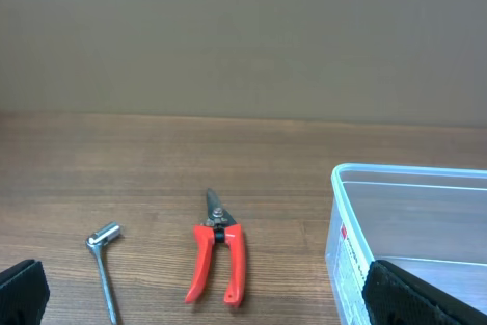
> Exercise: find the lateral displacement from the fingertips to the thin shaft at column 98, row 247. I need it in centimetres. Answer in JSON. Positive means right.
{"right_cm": -10.7}
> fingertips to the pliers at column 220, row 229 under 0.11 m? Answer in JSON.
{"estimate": false}
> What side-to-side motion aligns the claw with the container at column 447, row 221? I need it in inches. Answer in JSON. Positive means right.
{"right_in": 8.9}
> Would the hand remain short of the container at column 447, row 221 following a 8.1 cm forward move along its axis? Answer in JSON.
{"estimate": true}
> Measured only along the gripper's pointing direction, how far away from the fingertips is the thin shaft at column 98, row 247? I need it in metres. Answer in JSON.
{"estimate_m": 0.185}
